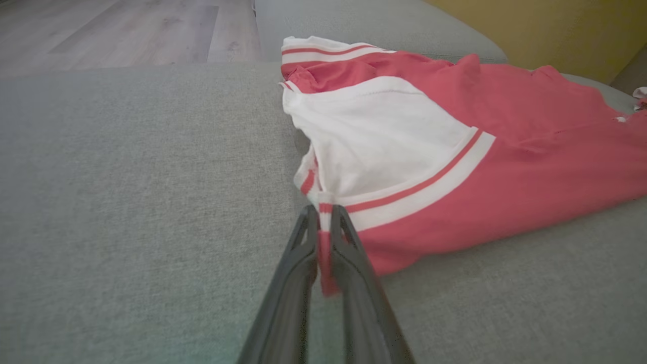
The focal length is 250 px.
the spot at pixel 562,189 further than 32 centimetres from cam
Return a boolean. false
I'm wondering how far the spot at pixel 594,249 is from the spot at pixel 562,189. 4.1 centimetres
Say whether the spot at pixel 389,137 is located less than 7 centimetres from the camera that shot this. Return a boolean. false
